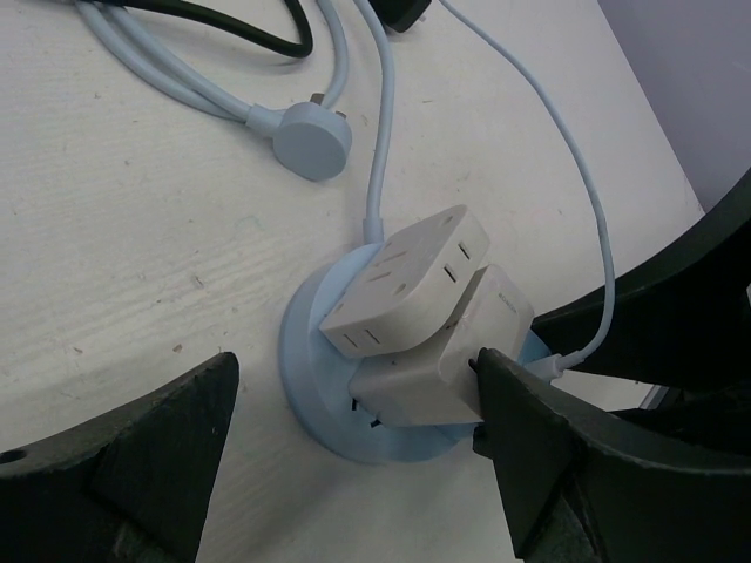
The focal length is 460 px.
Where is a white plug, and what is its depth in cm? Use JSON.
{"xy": [400, 299], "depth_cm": 14.4}
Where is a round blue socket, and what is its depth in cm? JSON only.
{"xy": [317, 374], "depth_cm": 17.8}
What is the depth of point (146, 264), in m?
0.18
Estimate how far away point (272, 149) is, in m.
0.23
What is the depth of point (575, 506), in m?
0.08
